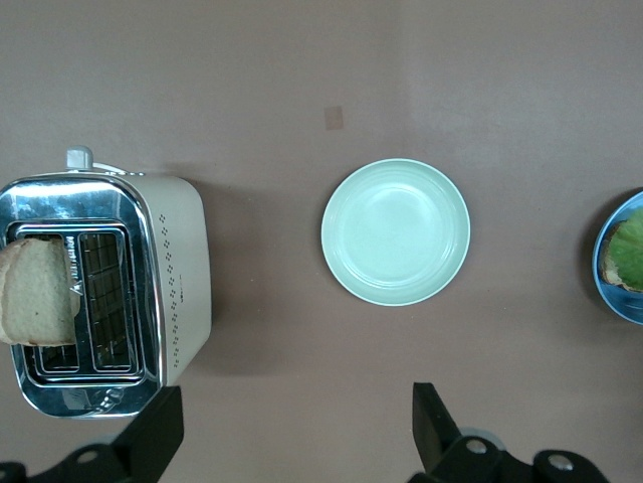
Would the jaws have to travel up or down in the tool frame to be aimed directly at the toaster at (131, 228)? up
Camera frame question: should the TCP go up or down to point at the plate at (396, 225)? up
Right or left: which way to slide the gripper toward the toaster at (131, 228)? left
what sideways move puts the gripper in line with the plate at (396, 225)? right 0.108 metres
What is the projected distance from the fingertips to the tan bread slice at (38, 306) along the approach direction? 0.196 metres
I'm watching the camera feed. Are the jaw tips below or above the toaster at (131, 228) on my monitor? below
